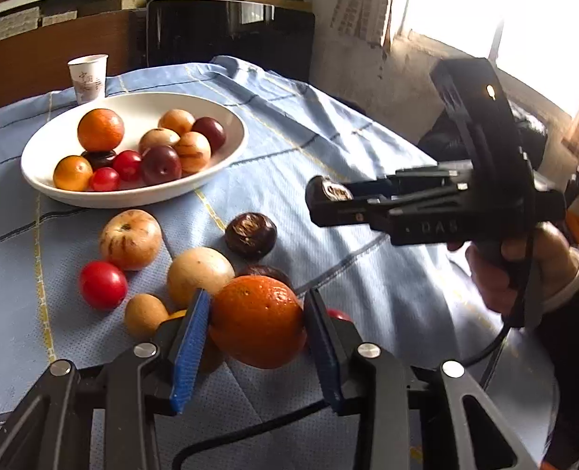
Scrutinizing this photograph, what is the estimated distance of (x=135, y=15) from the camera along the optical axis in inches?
32.96

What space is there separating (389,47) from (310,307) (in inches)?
61.22

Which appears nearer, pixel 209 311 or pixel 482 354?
pixel 209 311

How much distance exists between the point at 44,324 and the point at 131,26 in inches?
51.41

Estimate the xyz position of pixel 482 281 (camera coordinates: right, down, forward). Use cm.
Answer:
(14.8, 3.6, 18.2)

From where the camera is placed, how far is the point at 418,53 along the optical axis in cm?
116.2

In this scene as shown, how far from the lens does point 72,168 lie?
0.18m

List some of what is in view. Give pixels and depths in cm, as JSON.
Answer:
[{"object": "orange", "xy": [258, 321], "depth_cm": 11.2}, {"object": "blue tablecloth", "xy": [354, 160], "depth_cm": 34.3}]

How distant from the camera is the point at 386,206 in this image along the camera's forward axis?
166 millimetres

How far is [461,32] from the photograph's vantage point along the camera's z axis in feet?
3.34

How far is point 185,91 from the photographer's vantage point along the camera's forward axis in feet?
1.52

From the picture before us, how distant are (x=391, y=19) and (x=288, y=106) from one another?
1.16m

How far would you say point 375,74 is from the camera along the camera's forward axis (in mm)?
1377

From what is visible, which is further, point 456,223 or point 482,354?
point 482,354

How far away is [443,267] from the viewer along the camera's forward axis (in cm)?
25.5

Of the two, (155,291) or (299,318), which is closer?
(299,318)

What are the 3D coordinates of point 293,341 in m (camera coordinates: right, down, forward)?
(0.002, 0.044, 0.115)

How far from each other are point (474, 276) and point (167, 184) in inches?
9.73
